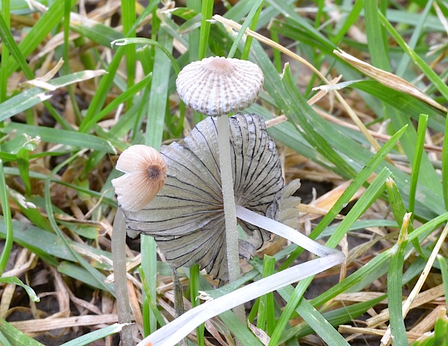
Prompt: Can the hand, opened 20 mm, get around the upturned mushroom cap at (x=202, y=194)? (Y/N)
Response: N.

Prompt: To pick up the thin grass stalk at (x=155, y=143), how wide is it across (millimetres)? Roughly is fine.
Response: 4 mm.

Prompt: How long would a straight line from the mushroom stem at (x=228, y=207) to the mushroom at (x=220, y=100) be (millimetres)? Roughly is fine.
Response: 29 mm.

Prompt: How far away from the viewer does the mushroom at (x=220, y=100) sit (millimetres)? Roughly is fine.
Response: 159 mm.

Prompt: How wide is the mushroom stem at (x=228, y=207) from the gripper's point of view (millimetres)? Roughly is fine.
Response: 2 mm.

